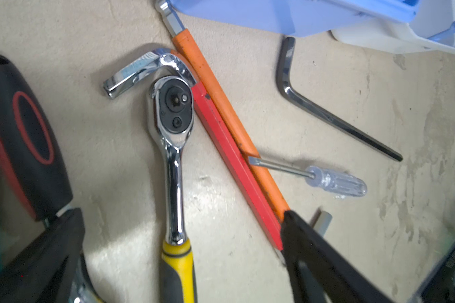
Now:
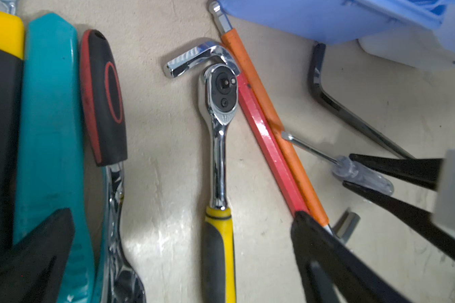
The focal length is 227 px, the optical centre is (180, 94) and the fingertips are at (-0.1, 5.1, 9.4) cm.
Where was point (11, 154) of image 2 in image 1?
out of view
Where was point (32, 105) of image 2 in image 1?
out of view
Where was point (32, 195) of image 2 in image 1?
out of view
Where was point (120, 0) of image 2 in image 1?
[36, 6]
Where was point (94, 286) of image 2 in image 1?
out of view
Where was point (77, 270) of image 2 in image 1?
out of view
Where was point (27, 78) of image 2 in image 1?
out of view
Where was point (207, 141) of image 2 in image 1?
[160, 168]
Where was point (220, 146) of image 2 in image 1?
[174, 176]
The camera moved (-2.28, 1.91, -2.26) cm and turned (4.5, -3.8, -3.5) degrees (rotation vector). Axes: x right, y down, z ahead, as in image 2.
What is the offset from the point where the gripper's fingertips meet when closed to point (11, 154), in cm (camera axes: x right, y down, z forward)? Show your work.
Same point in image 1: out of view, so can't triangulate
Depth by eye ≈ 10.2 cm
Right of the camera = (x − centre x) × depth / focal length = (11 − 180) × 10.2 / 227 = -7.6 cm
Down from the camera = (y − centre y) × depth / focal length = (154 − 94) × 10.2 / 227 = 2.7 cm
Offset = (right, down, depth) − fingertips = (-7.6, 2.7, 10.2) − (-0.1, 5.1, 9.4) = (-7.5, -2.4, 0.8) cm
Is that point where the fingertips would close? no
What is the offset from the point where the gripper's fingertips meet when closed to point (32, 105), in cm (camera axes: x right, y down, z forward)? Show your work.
Same point in image 1: out of view, so can't triangulate
Depth by eye ≈ 10.7 cm
Right of the camera = (x − centre x) × depth / focal length = (32 − 180) × 10.7 / 227 = -7.0 cm
Down from the camera = (y − centre y) × depth / focal length = (105 − 94) × 10.7 / 227 = 0.5 cm
Offset = (right, down, depth) − fingertips = (-7.0, 0.5, 10.7) − (-0.1, 5.1, 9.4) = (-6.9, -4.6, 1.3) cm
Is that point where the fingertips would close? no
